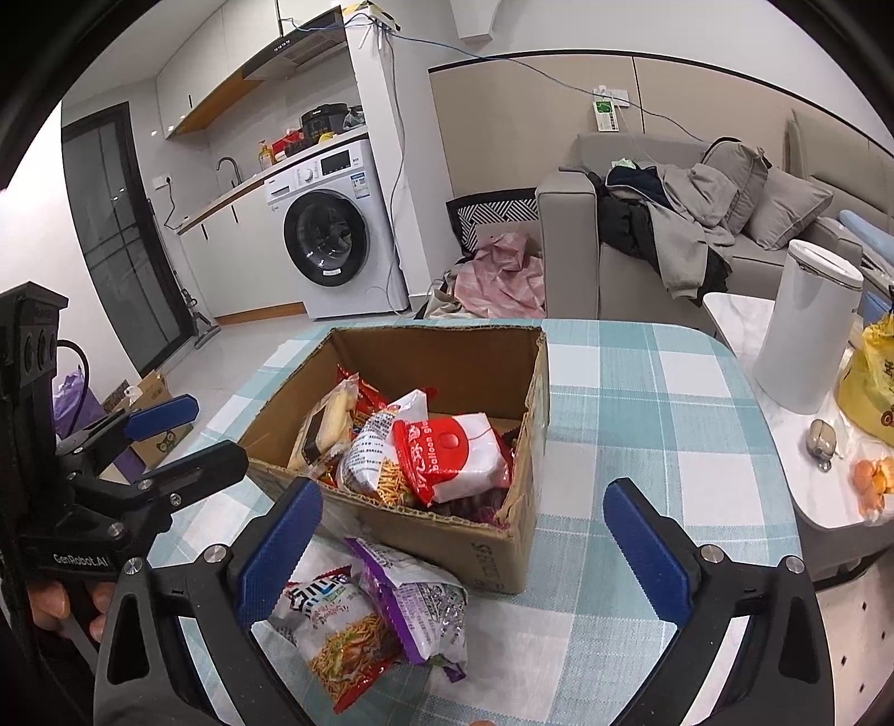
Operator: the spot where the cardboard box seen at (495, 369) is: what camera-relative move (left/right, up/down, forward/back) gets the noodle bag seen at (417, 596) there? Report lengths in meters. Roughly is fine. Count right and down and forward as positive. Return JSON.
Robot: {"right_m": 0.05, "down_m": -0.12, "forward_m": 0.13}
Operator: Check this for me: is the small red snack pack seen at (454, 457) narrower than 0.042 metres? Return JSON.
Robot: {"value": false}
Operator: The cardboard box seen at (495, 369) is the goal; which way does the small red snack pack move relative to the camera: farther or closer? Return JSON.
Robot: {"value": "farther"}
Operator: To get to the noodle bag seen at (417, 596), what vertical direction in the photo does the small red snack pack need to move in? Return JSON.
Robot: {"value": "down"}
